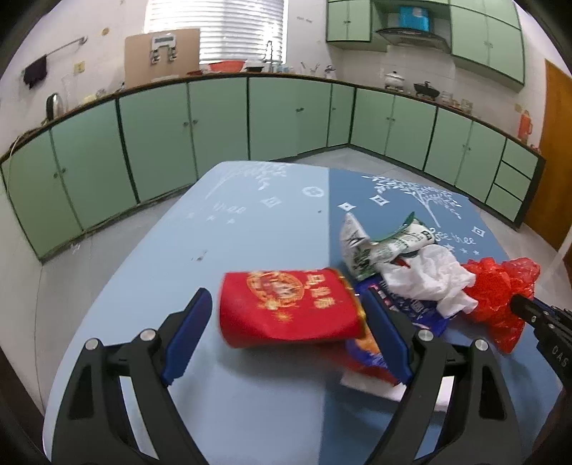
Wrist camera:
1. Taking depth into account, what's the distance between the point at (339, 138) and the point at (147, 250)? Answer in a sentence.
The segment joining the point at (339, 138) and the point at (147, 250) has a length of 2413mm.
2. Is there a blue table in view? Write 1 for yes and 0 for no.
1
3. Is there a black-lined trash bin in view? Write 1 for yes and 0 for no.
0
